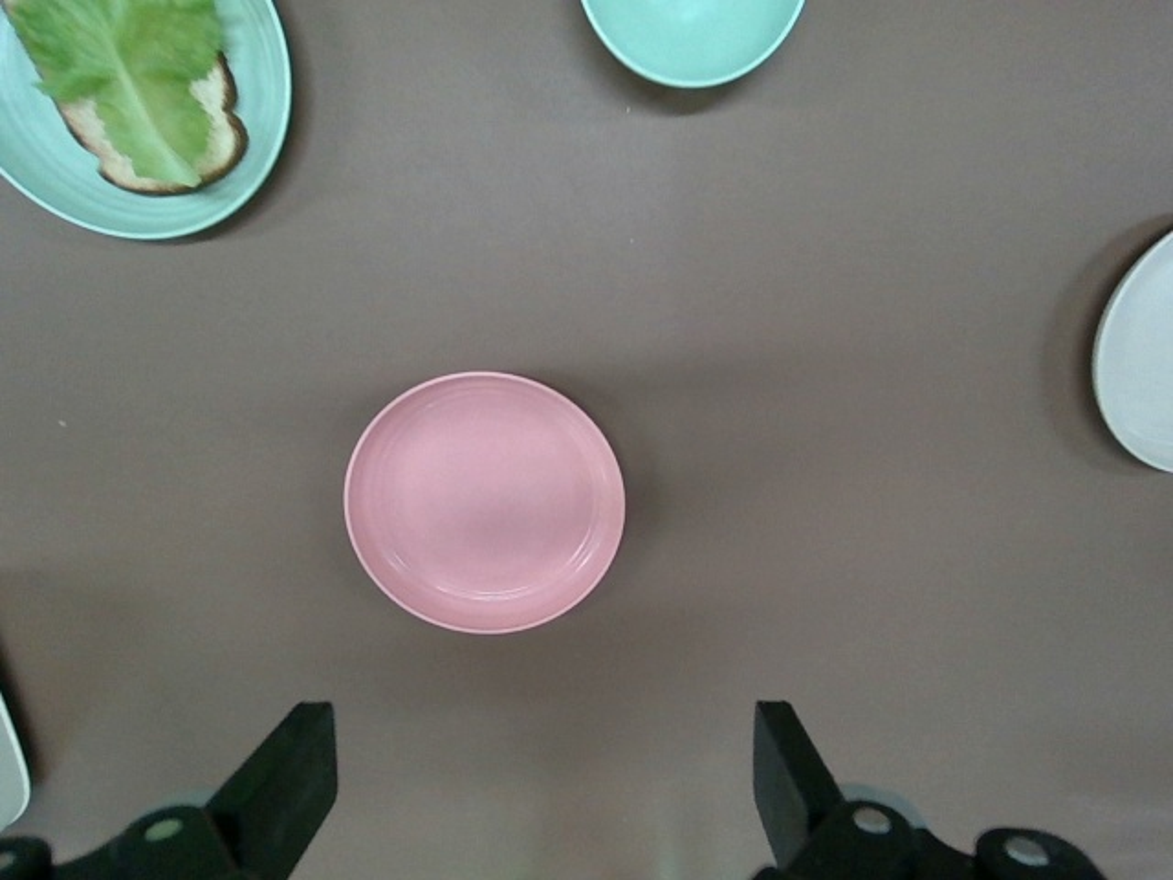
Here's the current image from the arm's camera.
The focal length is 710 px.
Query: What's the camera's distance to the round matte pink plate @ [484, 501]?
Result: around 53.0 centimeters
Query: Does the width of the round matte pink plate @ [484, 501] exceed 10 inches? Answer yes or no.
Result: no
